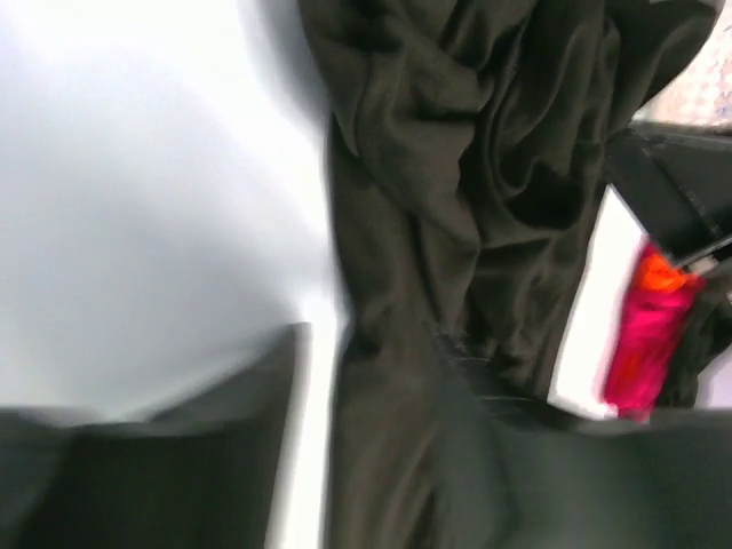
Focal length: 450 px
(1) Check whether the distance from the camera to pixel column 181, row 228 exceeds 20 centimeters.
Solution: No
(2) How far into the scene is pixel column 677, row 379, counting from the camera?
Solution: 51.1 centimeters
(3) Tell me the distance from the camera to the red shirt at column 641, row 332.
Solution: 52.0 centimeters
